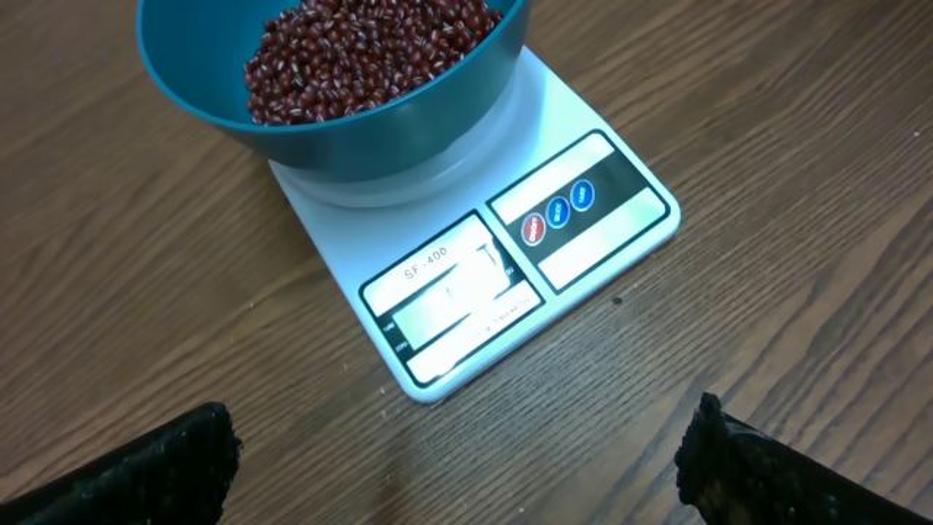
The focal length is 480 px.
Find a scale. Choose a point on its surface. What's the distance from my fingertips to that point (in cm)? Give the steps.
Where the fingertips would meet: pixel (463, 431), depth ~ 9.5 cm
Scale: pixel (468, 245), depth ~ 22.2 cm
Forward = object depth - fingertip depth = 22.2 - 9.5 = 12.7 cm
Right of the fingertips ~ 0.1 cm
Down from the fingertips ~ -4.2 cm
Straight-line distance = sqrt(forward**2 + right**2 + down**2) = sqrt(12.7**2 + 0.1**2 + (-4.2)**2) = 13.4 cm
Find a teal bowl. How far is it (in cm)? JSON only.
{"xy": [198, 35], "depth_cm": 21.7}
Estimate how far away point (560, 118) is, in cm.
23.8
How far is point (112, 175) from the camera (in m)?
0.30
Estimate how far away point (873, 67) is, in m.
0.25
